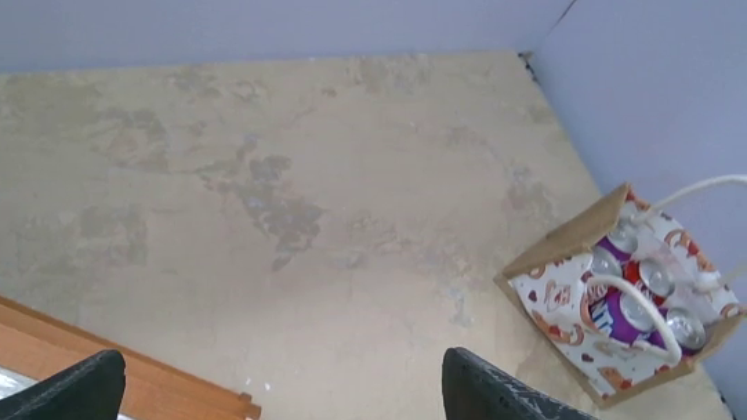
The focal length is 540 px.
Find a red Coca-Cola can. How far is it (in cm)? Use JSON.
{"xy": [646, 272], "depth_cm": 66.0}
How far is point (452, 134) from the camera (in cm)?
83.9
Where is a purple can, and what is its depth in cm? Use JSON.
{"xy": [619, 317], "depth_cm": 61.9}
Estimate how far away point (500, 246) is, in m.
0.767
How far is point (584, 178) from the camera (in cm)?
87.6
